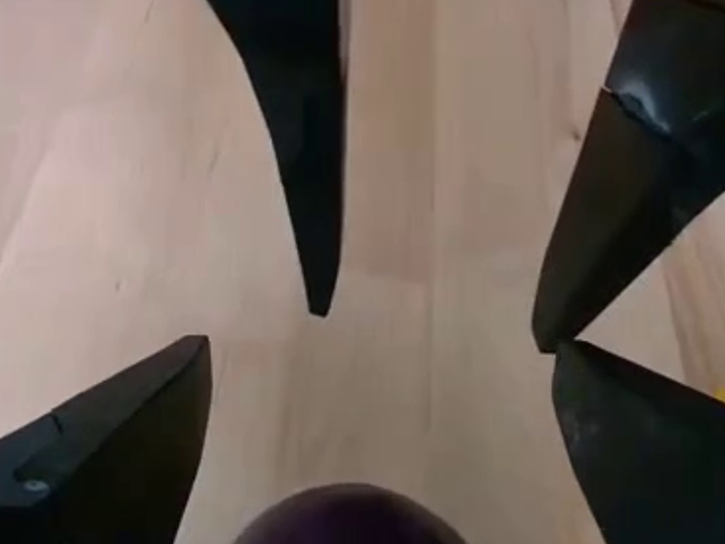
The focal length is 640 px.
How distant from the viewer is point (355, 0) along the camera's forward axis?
0.955 ft

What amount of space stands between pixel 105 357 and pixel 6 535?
0.13 metres

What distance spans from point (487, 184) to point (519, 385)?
3.22 inches

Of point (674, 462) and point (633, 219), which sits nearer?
point (674, 462)

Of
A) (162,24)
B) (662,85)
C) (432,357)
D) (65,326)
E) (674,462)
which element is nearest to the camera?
(674,462)

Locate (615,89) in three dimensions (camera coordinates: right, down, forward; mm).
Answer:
(48, -35, 126)

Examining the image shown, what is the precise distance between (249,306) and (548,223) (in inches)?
4.81

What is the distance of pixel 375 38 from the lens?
0.28 metres

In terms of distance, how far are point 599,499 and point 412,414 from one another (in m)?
0.10

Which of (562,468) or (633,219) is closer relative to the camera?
(633,219)

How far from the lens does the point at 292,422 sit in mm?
187

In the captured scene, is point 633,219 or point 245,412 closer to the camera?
point 633,219

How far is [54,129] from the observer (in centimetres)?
21.4

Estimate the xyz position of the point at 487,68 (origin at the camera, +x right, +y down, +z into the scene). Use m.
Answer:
(0.056, -0.092, 0.291)

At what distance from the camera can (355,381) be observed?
19.9 cm

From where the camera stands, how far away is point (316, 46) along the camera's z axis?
0.10 m

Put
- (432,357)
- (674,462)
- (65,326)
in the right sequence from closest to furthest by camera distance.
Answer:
(674,462)
(65,326)
(432,357)

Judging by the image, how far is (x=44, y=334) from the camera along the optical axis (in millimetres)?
180

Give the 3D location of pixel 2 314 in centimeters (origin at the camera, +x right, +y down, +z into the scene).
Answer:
(-10.6, 1.2, 17.9)

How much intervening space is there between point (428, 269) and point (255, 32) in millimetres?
143

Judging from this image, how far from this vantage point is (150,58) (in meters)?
0.24

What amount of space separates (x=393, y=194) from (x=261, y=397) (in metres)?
0.09

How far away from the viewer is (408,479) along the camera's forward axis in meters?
0.19
